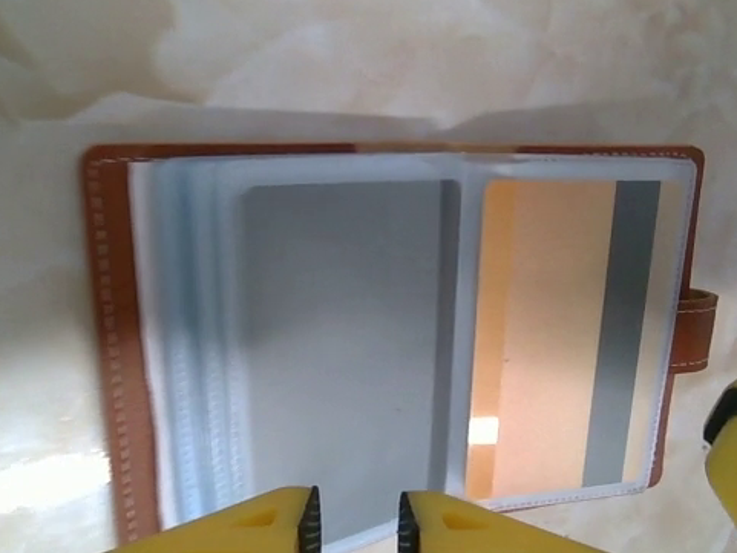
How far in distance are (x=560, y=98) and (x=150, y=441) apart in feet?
0.45

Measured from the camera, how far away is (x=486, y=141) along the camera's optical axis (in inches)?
6.23

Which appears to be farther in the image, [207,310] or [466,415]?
[466,415]

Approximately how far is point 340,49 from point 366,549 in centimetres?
13.1

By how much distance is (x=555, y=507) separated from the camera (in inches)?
7.83

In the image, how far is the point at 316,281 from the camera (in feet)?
0.45

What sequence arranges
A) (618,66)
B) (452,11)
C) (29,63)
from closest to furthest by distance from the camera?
(29,63) → (452,11) → (618,66)

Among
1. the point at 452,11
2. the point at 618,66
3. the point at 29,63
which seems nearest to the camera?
the point at 29,63

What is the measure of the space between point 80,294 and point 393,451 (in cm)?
8.4

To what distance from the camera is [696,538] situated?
0.793 feet

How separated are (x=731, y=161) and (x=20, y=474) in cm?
22.5

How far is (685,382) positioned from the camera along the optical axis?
217 mm

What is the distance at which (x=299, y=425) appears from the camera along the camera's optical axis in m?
0.14

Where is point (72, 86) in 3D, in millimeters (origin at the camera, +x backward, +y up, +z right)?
(-114, 36, -56)

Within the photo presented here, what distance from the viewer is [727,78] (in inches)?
7.65

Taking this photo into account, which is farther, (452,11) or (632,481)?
(632,481)

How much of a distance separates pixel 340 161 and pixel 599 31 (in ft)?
0.29

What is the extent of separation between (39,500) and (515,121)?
0.14 meters

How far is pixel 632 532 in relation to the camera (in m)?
0.22

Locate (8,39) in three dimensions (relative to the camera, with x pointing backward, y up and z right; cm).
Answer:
(-10.8, 4.3, -6.5)

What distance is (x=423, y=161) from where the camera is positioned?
141 millimetres

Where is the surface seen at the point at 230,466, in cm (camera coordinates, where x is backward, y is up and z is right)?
(-13.8, -4.4, -3.2)
